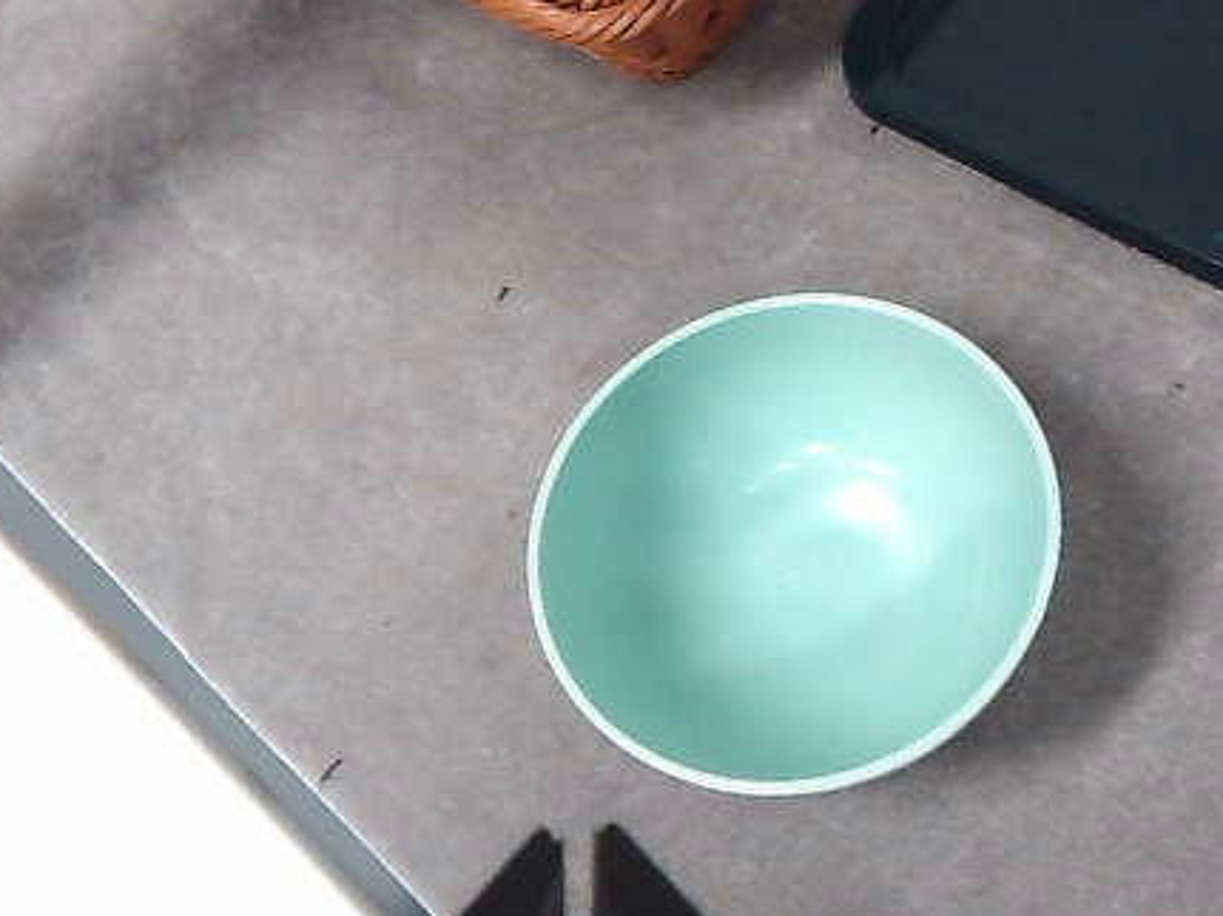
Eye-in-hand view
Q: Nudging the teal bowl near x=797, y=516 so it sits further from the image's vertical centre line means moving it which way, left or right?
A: right
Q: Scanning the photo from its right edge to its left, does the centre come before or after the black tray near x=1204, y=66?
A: after
